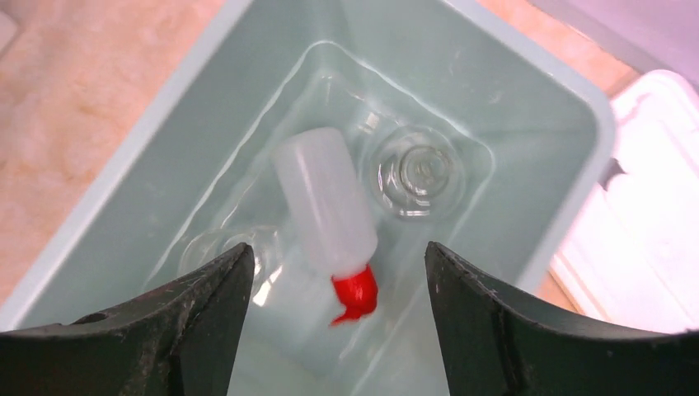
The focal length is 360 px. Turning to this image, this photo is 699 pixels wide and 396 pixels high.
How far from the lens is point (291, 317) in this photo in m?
0.315

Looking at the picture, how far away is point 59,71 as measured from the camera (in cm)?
31.1

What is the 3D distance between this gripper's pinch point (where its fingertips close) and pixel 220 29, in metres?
0.127

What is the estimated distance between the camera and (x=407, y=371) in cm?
22.9

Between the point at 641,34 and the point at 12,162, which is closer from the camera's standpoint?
the point at 12,162

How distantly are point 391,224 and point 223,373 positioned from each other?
9.04 inches

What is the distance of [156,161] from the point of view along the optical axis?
190 millimetres

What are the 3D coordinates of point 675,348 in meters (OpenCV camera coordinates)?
(0.038, 0.017, 0.042)

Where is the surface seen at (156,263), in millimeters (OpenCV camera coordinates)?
(-147, 48, 268)

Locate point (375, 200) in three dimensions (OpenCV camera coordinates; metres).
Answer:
(0.023, 0.000, 0.327)

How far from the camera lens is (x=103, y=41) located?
31.6 cm

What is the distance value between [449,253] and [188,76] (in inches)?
5.91

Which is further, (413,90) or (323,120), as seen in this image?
(323,120)

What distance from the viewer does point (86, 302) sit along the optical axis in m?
0.206

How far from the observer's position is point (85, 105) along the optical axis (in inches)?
12.27

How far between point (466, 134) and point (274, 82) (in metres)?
0.160

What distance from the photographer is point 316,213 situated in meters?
0.274

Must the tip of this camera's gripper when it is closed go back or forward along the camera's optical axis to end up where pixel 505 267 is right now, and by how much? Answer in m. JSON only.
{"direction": "forward", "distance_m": 0.053}

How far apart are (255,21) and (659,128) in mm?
396

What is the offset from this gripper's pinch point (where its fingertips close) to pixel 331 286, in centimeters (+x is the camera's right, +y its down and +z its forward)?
(-1.2, 5.7, 17.0)

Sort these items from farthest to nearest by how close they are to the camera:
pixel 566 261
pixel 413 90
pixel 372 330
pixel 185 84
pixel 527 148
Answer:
1. pixel 566 261
2. pixel 372 330
3. pixel 413 90
4. pixel 527 148
5. pixel 185 84

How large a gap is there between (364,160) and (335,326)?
151 mm

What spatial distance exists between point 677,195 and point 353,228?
33.3cm

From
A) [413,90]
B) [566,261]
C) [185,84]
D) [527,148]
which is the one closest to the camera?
[185,84]

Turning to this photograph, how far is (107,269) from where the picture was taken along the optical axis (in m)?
0.209

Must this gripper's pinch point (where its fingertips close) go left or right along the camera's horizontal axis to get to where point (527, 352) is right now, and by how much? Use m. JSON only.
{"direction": "right", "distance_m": 0.038}

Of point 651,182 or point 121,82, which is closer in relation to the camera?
point 121,82
